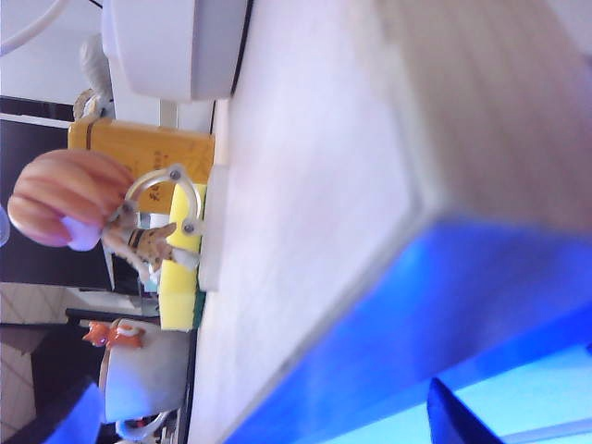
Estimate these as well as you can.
- Give me the depth of the cleaning sponge at (180, 277). Give it in centimetres.
- Approximately 30.1 centimetres.
- Is the point at (327, 388) less than 10 centimetres away from where the picture was taken? True or false?
- True
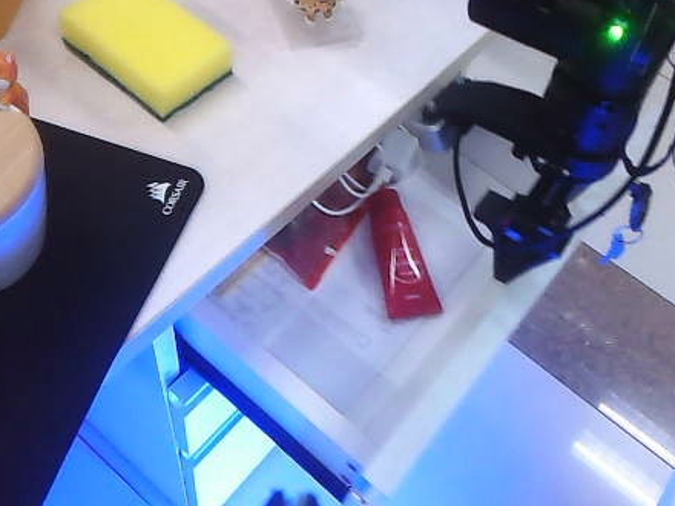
- Give me the depth of the point at (190, 463). Give it in centimetres.
- Approximately 74.2 centimetres.
- Is the point at (456, 428) less than 160 centimetres away from where the picture was taken? True or false?
- True
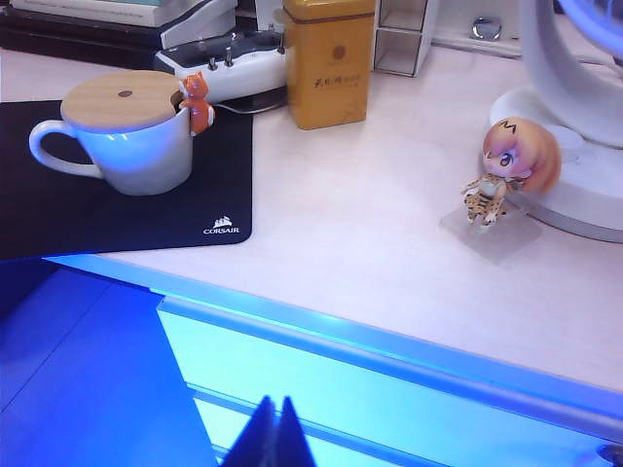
- Give me the depth of the drawer at (389, 374). Give it in centimetres.
- Approximately 33.8 centimetres.
- Is the point at (345, 48) less than 20 centimetres away from where the picture was taken? True or false?
- False
